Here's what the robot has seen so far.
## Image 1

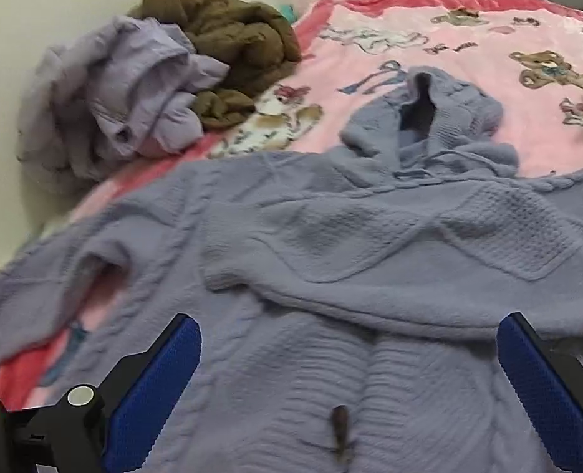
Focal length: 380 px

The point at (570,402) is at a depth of 6 cm.
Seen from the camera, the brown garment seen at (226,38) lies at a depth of 64 cm.
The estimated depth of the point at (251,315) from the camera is 31 cm.
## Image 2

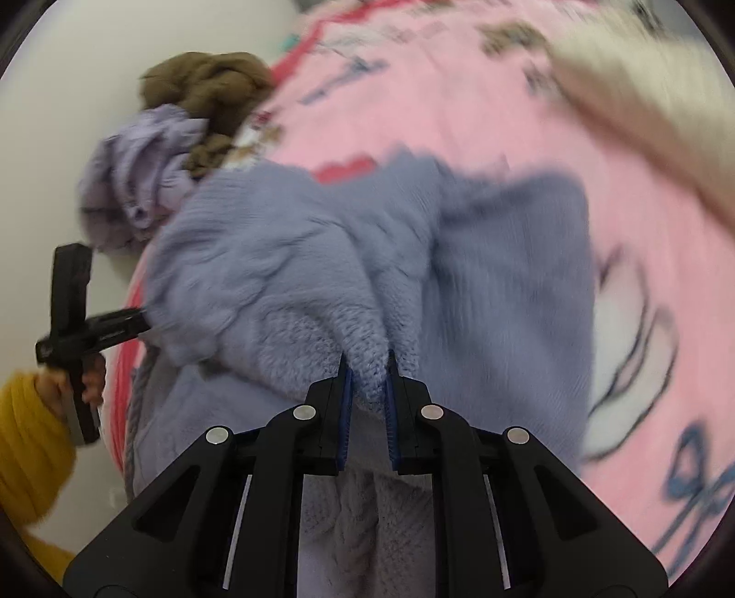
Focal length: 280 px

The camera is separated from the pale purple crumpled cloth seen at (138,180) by 37 cm.
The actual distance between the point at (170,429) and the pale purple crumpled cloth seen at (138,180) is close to 45 cm.
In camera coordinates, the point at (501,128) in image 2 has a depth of 23 cm.
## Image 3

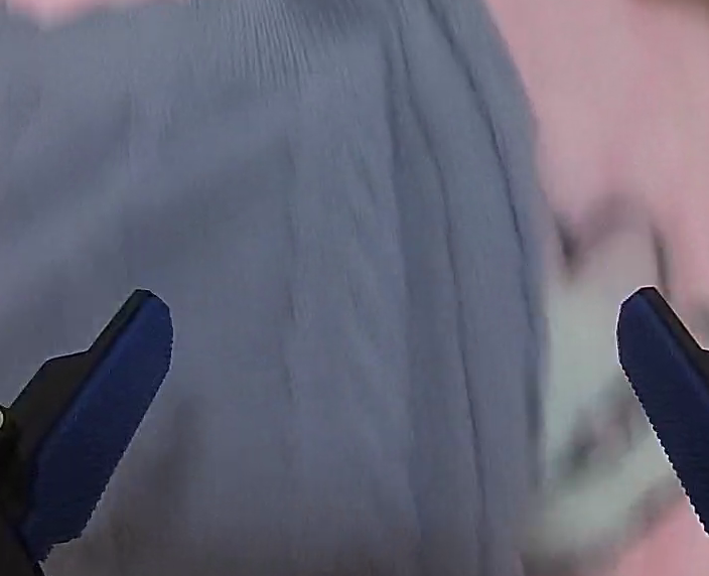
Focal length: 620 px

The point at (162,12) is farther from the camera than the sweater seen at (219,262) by 5 cm.
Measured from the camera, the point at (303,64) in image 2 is 61 cm away.
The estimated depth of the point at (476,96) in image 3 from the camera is 20 cm.
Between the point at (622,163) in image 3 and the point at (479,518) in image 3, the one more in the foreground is the point at (479,518) in image 3.
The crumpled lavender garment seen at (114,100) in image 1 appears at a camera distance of 53 cm.
